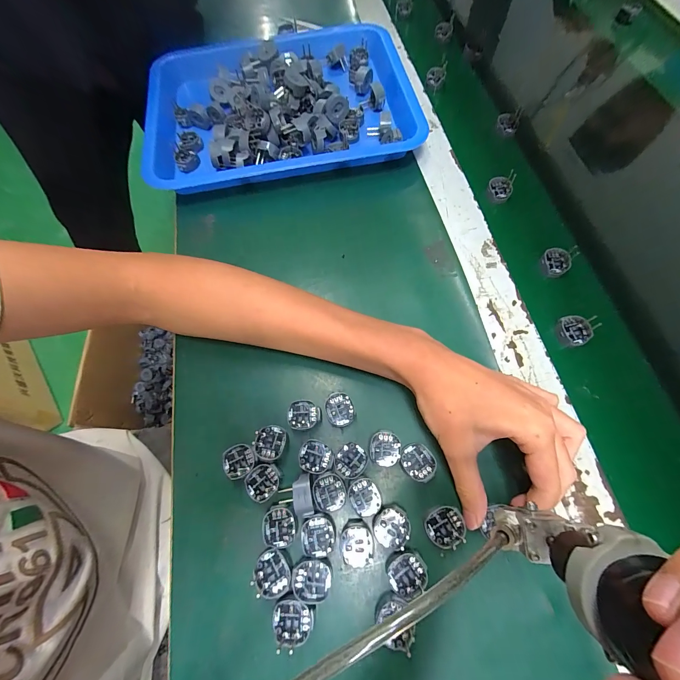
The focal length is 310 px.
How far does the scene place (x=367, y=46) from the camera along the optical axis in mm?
433

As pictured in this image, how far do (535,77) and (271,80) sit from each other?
1.045m

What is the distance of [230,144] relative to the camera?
14.11 inches

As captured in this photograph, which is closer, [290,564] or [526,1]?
[290,564]

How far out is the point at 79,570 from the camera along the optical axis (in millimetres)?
250

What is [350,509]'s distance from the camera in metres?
0.234

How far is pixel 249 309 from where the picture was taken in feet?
0.787

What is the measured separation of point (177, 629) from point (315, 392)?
0.195 meters

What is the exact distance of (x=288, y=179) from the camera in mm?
369

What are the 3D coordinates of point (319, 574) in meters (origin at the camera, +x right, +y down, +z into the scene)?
(-0.014, 0.169, 0.220)

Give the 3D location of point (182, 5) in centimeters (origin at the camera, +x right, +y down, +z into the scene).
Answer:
(-25.6, -54.4, 49.7)

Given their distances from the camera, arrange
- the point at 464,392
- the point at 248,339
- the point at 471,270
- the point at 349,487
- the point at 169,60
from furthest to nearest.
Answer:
the point at 169,60 > the point at 471,270 > the point at 248,339 > the point at 349,487 > the point at 464,392

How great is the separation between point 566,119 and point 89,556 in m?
1.472

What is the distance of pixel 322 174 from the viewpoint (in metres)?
0.376

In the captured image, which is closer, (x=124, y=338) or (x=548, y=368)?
(x=548, y=368)

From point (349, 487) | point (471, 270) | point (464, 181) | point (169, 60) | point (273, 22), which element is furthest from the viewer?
point (273, 22)

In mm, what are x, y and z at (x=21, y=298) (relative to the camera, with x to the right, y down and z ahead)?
(-201, -27, 194)

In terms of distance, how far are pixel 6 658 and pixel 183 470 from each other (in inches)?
5.40

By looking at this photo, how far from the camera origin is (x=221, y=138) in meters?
0.373

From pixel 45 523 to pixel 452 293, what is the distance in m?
0.384

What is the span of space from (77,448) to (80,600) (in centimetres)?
12.7

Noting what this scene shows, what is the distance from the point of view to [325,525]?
231 millimetres

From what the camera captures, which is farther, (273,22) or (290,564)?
(273,22)
